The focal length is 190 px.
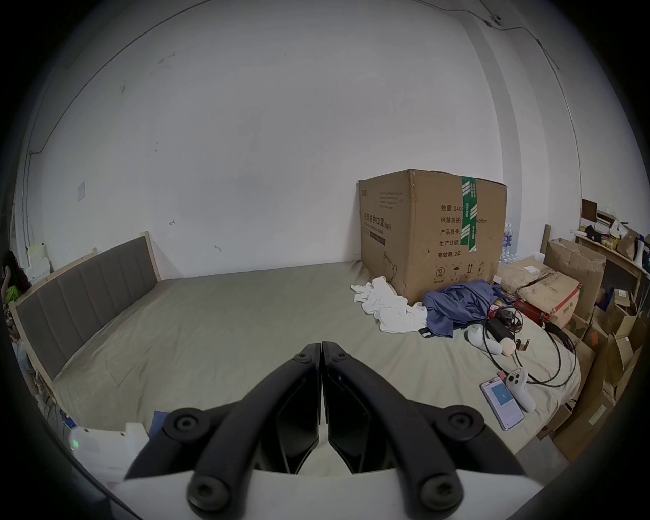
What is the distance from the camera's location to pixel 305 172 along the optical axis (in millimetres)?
1029

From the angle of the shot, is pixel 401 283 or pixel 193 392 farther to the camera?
pixel 401 283

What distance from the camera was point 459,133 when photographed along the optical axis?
0.985 m

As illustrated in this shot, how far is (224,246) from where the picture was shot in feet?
3.649

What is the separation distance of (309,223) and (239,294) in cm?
56.5

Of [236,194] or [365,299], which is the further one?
[236,194]

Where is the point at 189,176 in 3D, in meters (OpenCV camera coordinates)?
(-0.855, -0.530, 0.942)

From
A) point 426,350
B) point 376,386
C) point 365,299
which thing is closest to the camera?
point 376,386

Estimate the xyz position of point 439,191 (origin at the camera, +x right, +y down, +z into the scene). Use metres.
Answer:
(0.371, -0.225, 0.525)

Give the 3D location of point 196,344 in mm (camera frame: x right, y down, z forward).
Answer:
(-432, 282, 512)

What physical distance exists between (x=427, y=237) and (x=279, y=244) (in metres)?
0.841

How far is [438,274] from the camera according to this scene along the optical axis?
621 millimetres

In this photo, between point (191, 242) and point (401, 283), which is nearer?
point (401, 283)

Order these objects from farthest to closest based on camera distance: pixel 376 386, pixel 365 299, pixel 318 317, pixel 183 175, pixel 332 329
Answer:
pixel 183 175 > pixel 365 299 > pixel 318 317 > pixel 332 329 > pixel 376 386

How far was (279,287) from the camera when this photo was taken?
0.902 meters

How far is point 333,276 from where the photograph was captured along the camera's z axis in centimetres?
99.3

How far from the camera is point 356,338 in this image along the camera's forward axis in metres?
0.546

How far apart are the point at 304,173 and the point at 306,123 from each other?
1.005 ft

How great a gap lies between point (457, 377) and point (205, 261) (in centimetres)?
139.9

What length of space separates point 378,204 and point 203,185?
1026mm

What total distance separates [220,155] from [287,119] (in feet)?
1.469

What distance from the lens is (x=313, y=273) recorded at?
41.41 inches

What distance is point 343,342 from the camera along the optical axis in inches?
20.90
